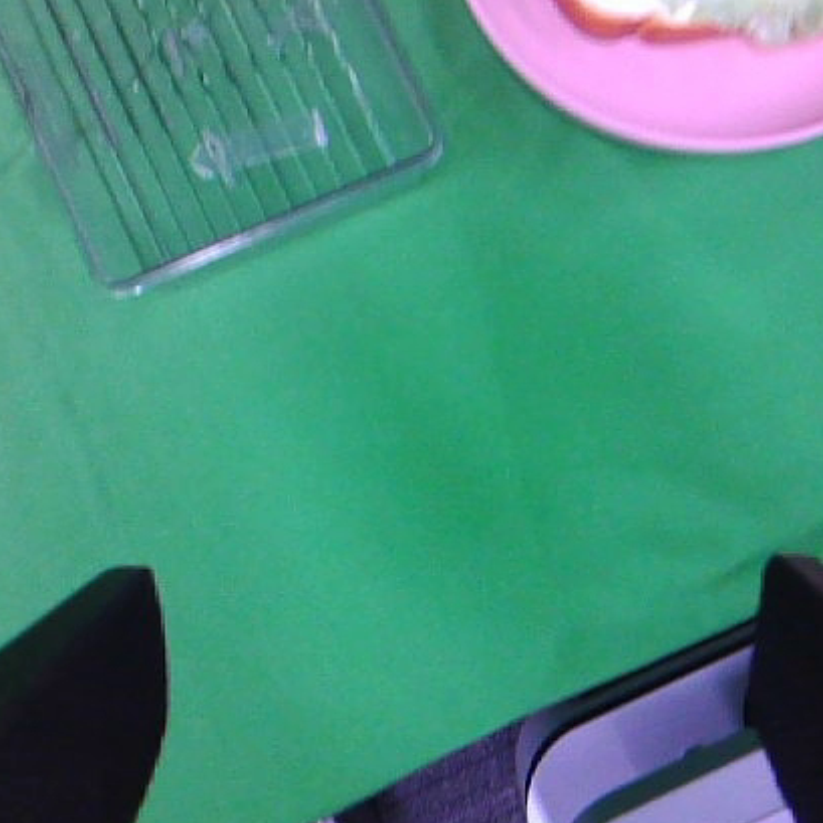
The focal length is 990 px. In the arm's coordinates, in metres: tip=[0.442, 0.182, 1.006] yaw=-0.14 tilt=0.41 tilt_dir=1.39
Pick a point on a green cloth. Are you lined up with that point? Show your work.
Green cloth: pixel (445, 459)
Going straight down, the gripper lands at: (429, 486)
Offset right in the picture ≈ 0.007 m
Offset up in the picture ≈ 0.010 m
Picture right, in the arm's axes = (cos(yaw), sin(yaw)) = (cos(-0.14), sin(-0.14)) = (0.990, -0.140)
Picture up, in the arm's axes = (-sin(yaw), cos(yaw)) = (0.140, 0.990)
Move = offset right × picture right + offset up × picture up = 0.007 × (0.990, -0.140) + 0.010 × (0.140, 0.990) = (0.008, 0.009) m
Goal = tip + move = (0.442, 0.182) + (0.008, 0.009) = (0.450, 0.191) m
Length of the move = √(0.008² + 0.009²) = 0.012 m
Lined up (within 0.02 m)? 0.012 < 0.02, so yes
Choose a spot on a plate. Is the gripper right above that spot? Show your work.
Plate: pixel (731, 93)
Going straight down, the gripper lands at: (429, 486)
Offset right in the picture ≈ 0.119 m
Offset up in the picture ≈ 0.158 m
Picture right, in the arm's axes = (cos(yaw), sin(yaw)) = (cos(-0.14), sin(-0.14)) = (0.990, -0.140)
Picture up, in the arm's axes = (-sin(yaw), cos(yaw)) = (0.140, 0.990)
Move = offset right × picture right + offset up × picture up = 0.119 × (0.990, -0.140) + 0.158 × (0.140, 0.990) = (0.140, 0.140) m
Goal = tip + move = (0.442, 0.182) + (0.140, 0.140) = (0.582, 0.322) m
Length of the move = √(0.140² + 0.140²) = 0.198 m
Lined up (within 0.02 m)? 0.198 ≥ 0.02, so no
